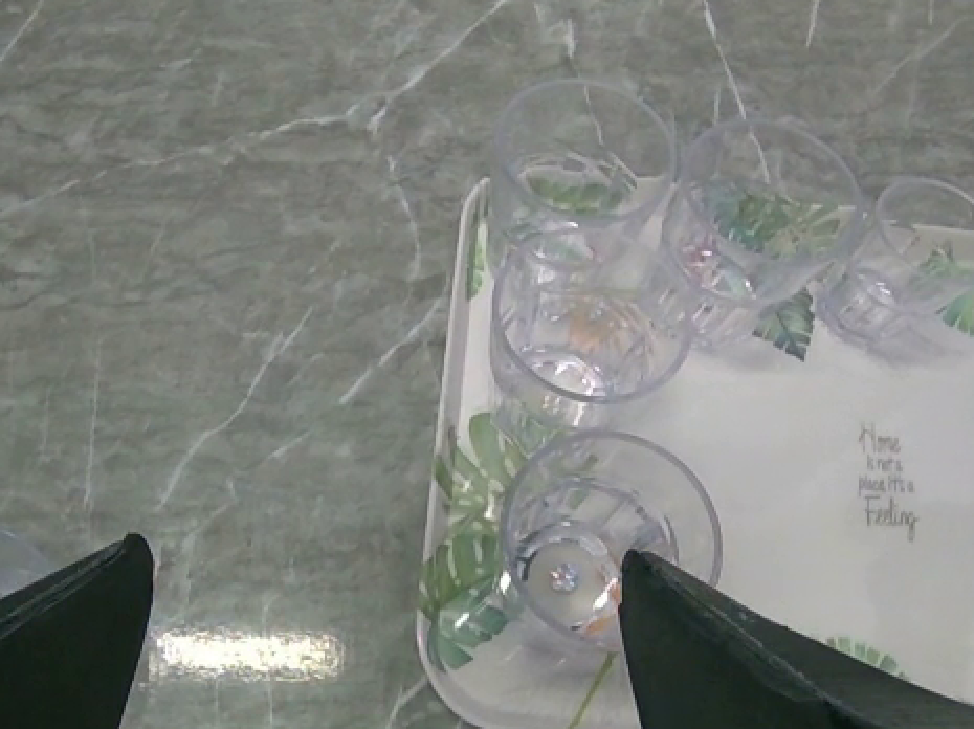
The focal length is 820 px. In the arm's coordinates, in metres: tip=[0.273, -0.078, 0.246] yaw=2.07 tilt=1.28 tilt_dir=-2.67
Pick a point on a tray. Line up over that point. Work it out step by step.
Tray: at (956, 587)
Going straight down, the gripper lands at: (341, 709)
Offset right in the picture ≈ 0.300 m
Offset up in the picture ≈ 0.065 m
Picture right, in the arm's axes = (cos(yaw), sin(yaw)) = (cos(2.07), sin(2.07)) = (-0.479, 0.878)
Picture up, in the arm's axes = (-sin(yaw), cos(yaw)) = (-0.878, -0.479)
Move = offset right · picture right + offset up · picture up = 0.300 · (-0.479, 0.878) + 0.065 · (-0.878, -0.479) = (-0.201, 0.232) m
Target = tip + move = (0.273, -0.078) + (-0.201, 0.232) = (0.072, 0.154) m
Distance to move = √((-0.201)² + 0.232²) = 0.307 m
Lined up to begin with (within 0.02 m)? 0.307 ≥ 0.02, so no
